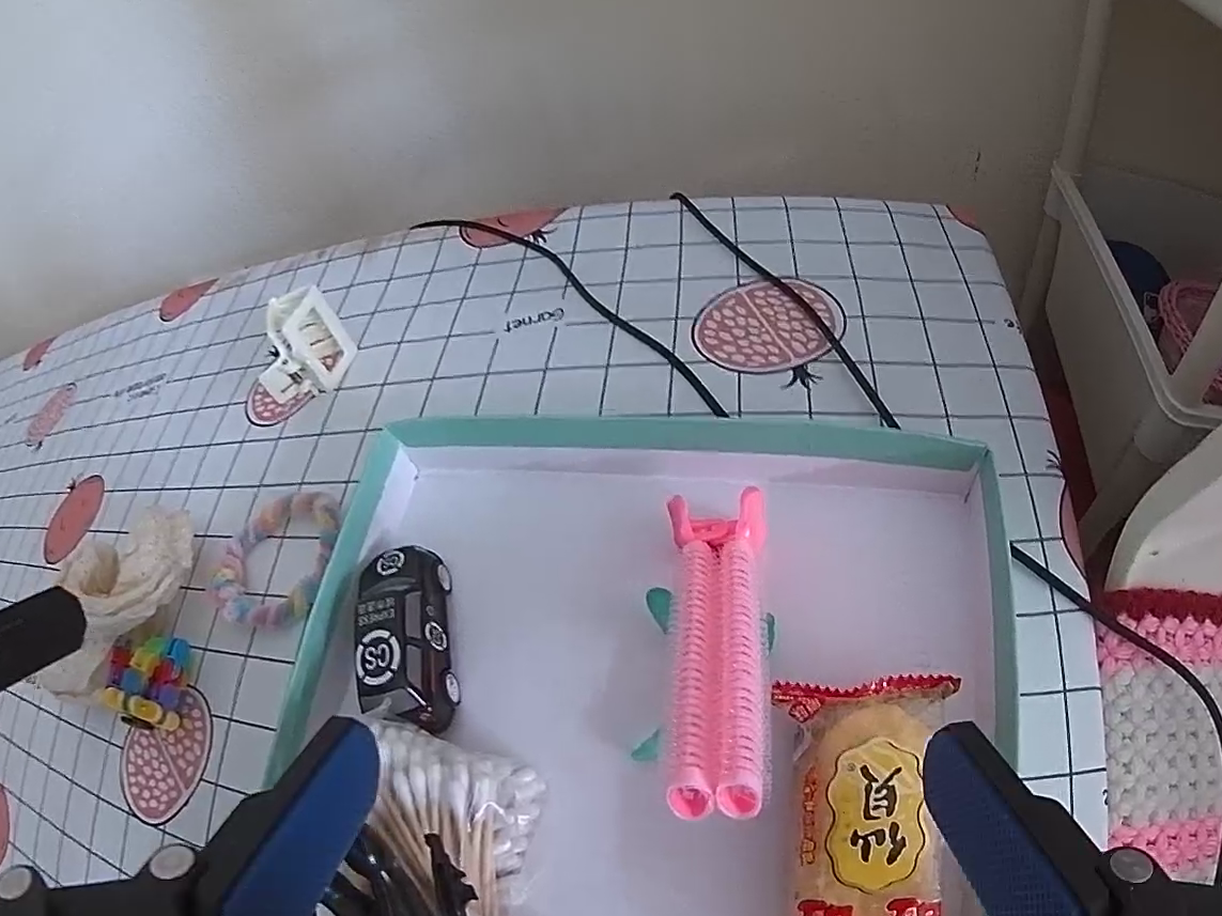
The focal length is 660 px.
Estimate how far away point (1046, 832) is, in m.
0.067
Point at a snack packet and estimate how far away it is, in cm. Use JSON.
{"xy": [867, 880], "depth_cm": 14.9}
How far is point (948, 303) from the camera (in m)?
0.281
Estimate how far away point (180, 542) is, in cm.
24.7
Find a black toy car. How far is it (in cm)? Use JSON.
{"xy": [404, 672], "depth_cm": 19.8}
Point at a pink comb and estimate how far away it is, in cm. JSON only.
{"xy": [718, 720], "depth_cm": 15.8}
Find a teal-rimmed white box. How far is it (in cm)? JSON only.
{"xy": [802, 455], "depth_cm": 22.8}
